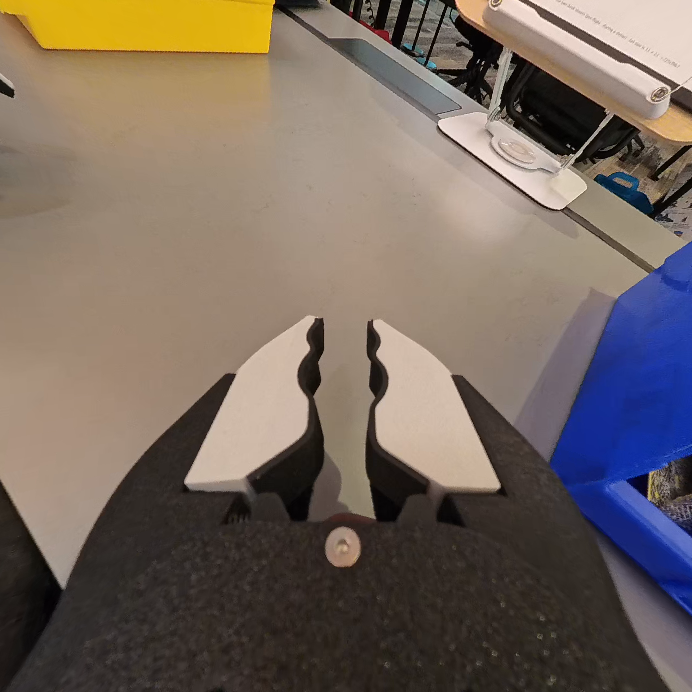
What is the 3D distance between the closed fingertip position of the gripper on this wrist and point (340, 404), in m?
0.064

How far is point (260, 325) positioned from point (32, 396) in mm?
119

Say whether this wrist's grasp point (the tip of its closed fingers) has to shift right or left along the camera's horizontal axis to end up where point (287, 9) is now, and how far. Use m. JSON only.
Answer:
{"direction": "left", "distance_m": 0.108}

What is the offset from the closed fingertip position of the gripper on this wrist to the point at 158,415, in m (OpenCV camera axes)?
(-0.100, 0.048, 0.014)

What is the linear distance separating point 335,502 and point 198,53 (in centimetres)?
53.6

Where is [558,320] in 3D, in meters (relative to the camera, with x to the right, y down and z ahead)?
(0.206, -0.025, 0.282)

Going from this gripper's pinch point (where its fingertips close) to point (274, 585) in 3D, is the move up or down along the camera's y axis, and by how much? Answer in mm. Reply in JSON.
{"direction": "down", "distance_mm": 47}

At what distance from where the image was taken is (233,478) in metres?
0.063

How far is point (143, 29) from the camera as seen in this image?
1.060 feet

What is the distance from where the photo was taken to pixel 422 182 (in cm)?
34.9

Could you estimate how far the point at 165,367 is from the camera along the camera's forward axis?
170 mm

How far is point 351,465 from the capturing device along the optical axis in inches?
6.63

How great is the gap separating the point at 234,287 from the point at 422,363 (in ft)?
0.528

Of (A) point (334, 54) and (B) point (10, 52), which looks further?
(A) point (334, 54)

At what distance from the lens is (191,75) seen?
340mm

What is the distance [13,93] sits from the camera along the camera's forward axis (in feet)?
0.627

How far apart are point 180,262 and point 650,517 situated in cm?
30.9

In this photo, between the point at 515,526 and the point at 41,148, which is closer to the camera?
the point at 515,526

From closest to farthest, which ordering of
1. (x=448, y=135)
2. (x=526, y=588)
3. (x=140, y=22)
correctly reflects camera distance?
(x=526, y=588)
(x=140, y=22)
(x=448, y=135)

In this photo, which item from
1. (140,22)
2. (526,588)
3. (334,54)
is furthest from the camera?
(334,54)

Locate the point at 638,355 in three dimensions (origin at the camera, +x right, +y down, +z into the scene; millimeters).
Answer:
(205, 6, 204)

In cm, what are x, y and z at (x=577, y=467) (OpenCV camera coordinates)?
(13.6, 7.1, 17.0)

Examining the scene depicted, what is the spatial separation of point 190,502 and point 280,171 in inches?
12.36

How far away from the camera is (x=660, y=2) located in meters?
0.268

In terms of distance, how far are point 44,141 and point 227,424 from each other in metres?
0.321

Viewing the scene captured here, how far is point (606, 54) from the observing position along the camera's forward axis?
29.2 centimetres

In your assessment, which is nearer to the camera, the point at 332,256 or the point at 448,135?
the point at 332,256
